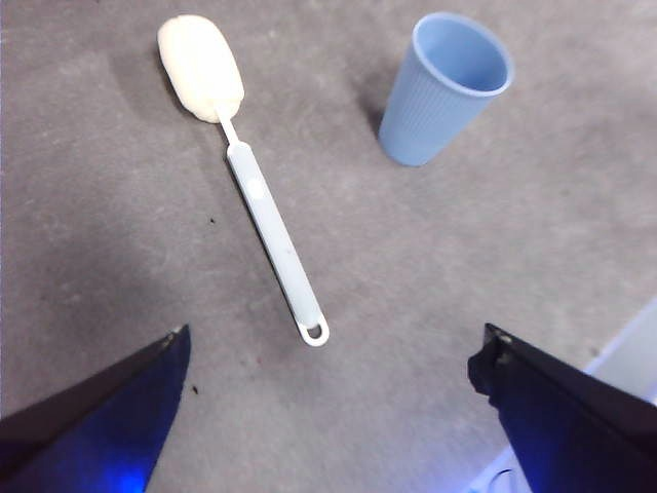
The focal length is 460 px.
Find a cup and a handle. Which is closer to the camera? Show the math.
Cup: at (457, 67), depth ≈ 39.6 cm
Handle: at (272, 230), depth ≈ 34.0 cm
Depths: 34.0 < 39.6
Closer: handle
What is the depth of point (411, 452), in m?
0.314
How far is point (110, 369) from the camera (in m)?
0.089
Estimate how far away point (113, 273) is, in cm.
31.3
